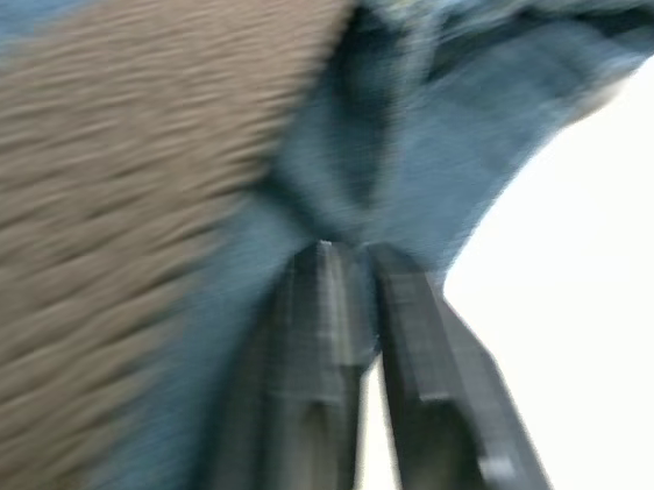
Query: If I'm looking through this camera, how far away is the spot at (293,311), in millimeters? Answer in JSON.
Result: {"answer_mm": 69}
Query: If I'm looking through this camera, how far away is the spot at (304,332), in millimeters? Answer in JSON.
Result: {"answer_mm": 67}
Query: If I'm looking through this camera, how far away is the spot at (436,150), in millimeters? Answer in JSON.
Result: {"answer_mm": 137}
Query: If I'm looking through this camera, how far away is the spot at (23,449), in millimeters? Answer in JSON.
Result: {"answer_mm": 63}
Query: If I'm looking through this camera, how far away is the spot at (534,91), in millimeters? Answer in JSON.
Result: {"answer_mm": 182}
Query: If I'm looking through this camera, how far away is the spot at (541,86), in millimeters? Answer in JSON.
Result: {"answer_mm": 185}
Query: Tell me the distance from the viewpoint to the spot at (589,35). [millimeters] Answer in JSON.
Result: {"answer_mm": 209}
